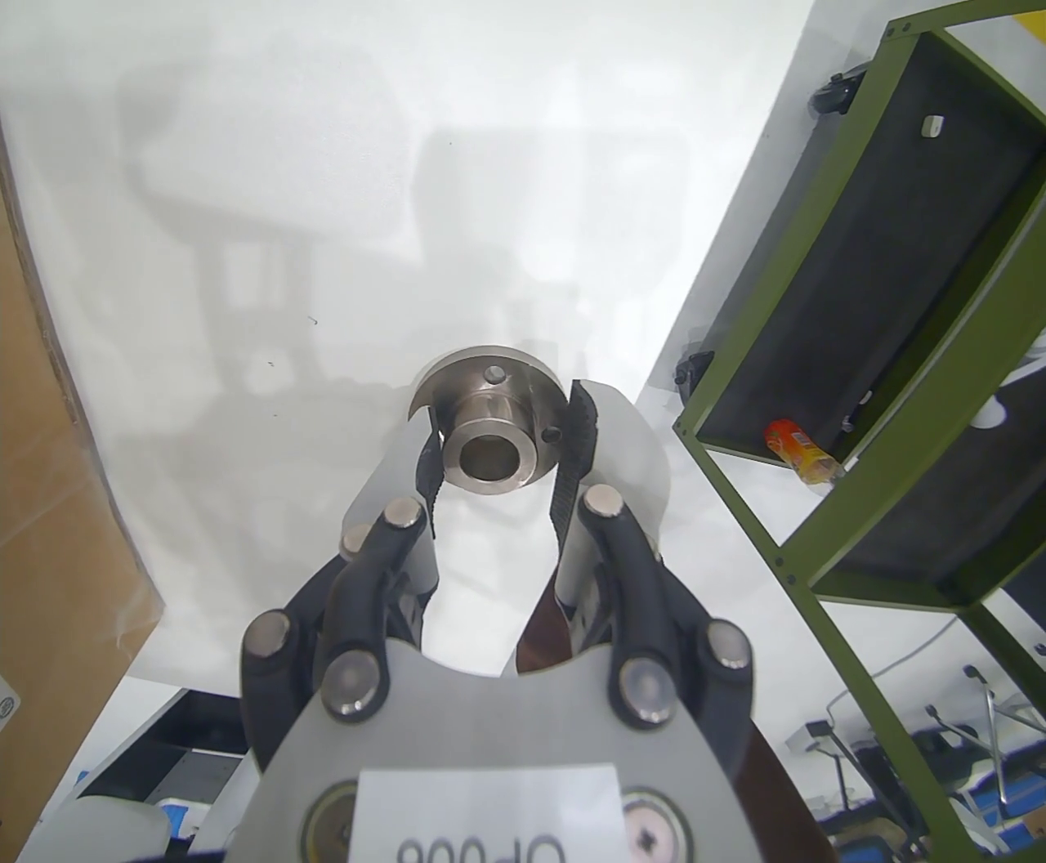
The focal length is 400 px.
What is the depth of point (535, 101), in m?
0.088
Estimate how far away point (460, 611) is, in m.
0.198
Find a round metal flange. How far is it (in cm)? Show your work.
Position in the image: (499, 403)
Endpoints: (456, 352), (531, 481)
Apparent size = √((531 - 456)² + (481 - 352)²) = 149 px
Actual size ≈ 4.5 cm
Depth = focal length · actual size / apparent size = 400 · 4.5 / 149 = 12.1 cm
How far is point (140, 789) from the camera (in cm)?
52.7
